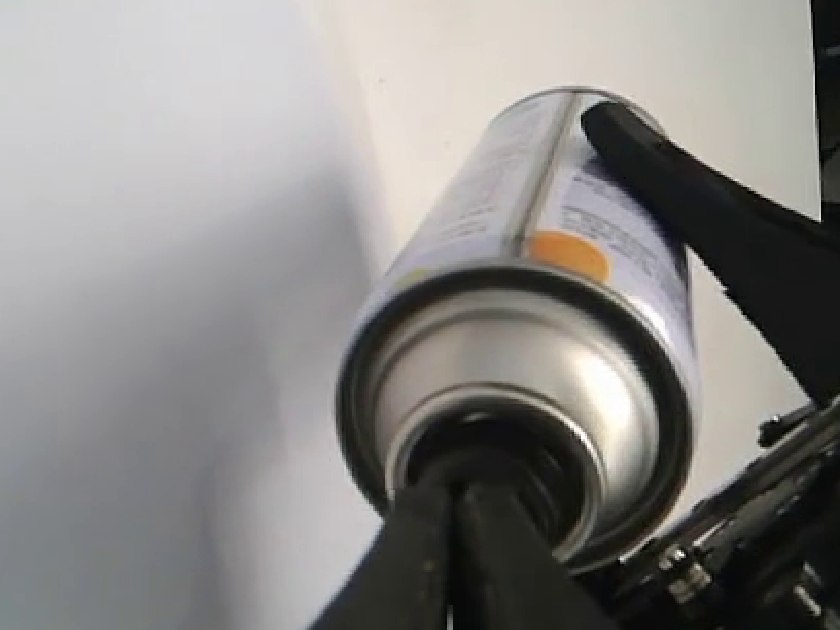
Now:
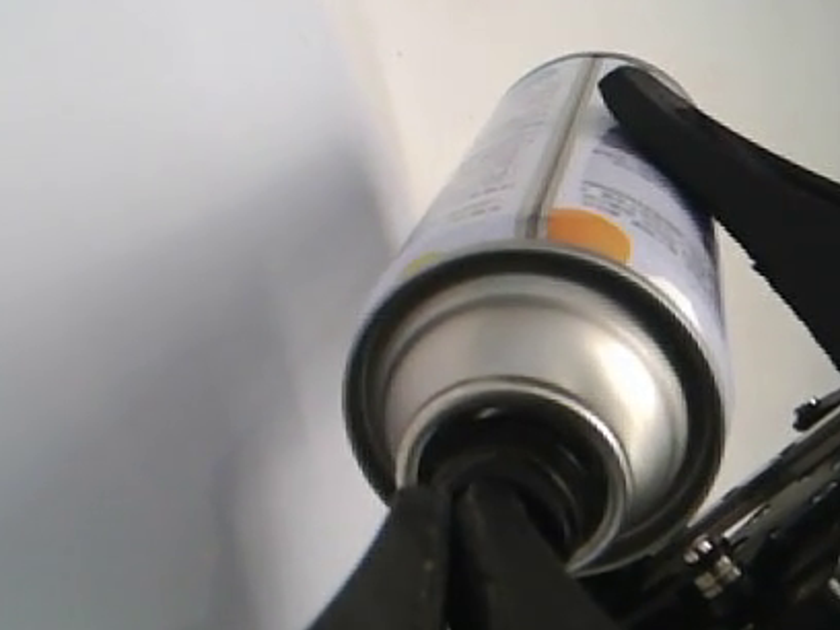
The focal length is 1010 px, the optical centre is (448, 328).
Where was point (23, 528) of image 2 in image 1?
[16, 538]
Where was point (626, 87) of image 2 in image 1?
[606, 121]
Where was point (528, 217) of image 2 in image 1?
[512, 237]
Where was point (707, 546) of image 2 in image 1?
[680, 554]
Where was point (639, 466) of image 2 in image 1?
[613, 472]
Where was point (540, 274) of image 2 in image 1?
[523, 291]
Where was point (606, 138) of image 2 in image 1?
[586, 168]
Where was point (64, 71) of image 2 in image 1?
[63, 94]
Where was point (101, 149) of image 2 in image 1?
[97, 169]
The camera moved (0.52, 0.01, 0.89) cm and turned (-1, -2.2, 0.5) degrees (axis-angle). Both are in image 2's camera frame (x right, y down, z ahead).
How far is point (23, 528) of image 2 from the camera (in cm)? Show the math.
Same point in image 1: (16, 538)
Lens distortion: small
Corrected for the turn = (16, 538) rotated by (1, 2.2, -0.5) degrees = (64, 520)
Shift in x = 64 - 23 = 41 px
Pixels from centre = 64 - 448 = -384 px
Depth = (focal length × move right - pixels from centre × move ahead) / shift = (1010 × 0.52 - (-384) × 0.89) / 41 = (525.2 - (-341.76)) / 41 = 866.96 / 41 = 21.1 cm
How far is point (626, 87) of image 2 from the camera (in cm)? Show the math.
Same point in image 1: (606, 121)
Lens distortion: small
Corrected for the turn = (606, 121) rotated by (1, 2.2, -0.5) degrees = (645, 100)
Shift in x = 645 - 626 = 19 px
Pixels from centre = 645 - 448 = 197 px
Depth = (focal length × move right - pixels from centre × move ahead) / shift = (1010 × 0.52 - 197 × 0.89) / 19 = (525.2 - 175.33) / 19 = 349.87 / 19 = 18.4 cm
